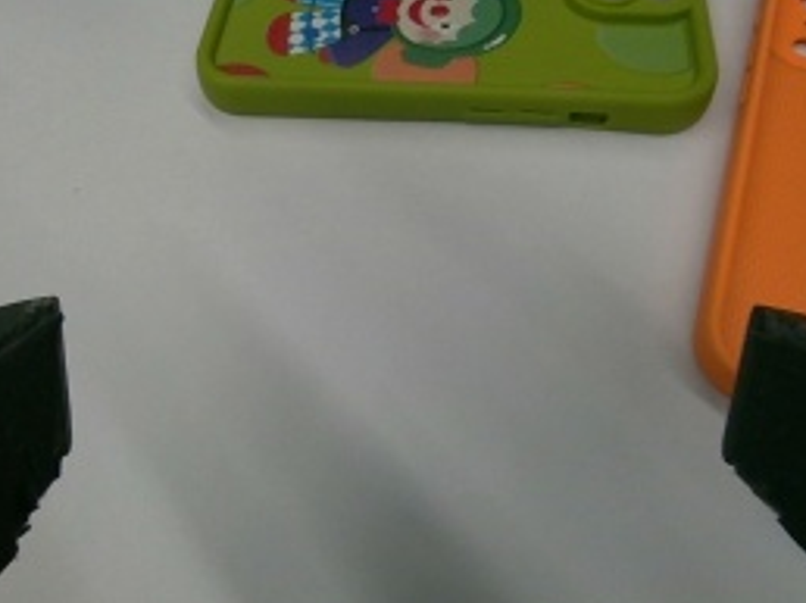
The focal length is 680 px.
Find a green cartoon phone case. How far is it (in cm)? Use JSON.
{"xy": [413, 26], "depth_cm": 20.7}
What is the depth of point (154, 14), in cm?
24.3
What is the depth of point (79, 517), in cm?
15.8
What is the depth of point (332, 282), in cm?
18.1
